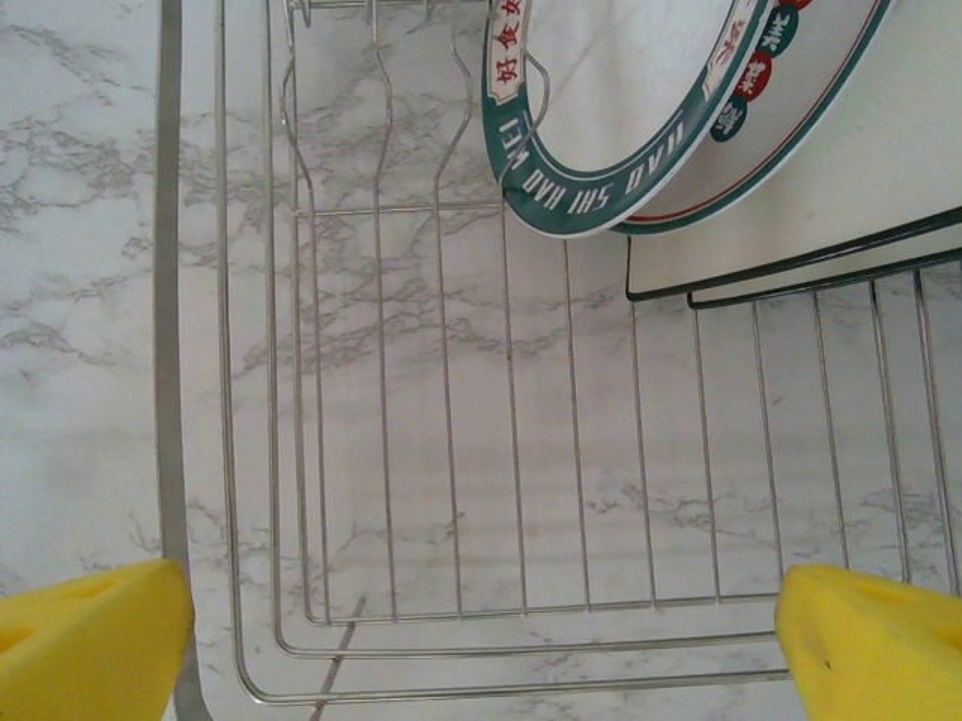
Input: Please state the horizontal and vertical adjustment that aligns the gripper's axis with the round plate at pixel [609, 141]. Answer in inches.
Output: Right: 1.9 in, then up: 2.2 in.
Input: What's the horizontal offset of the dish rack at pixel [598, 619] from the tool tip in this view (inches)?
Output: Right: 2.2 in.
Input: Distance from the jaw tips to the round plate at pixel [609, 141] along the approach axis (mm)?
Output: Around 178 mm.
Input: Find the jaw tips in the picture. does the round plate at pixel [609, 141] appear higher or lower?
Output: Higher.
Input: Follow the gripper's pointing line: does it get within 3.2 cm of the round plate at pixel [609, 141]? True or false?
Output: False.
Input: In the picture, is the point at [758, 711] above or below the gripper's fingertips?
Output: Below.
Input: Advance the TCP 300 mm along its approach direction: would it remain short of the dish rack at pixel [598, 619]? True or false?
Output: False.
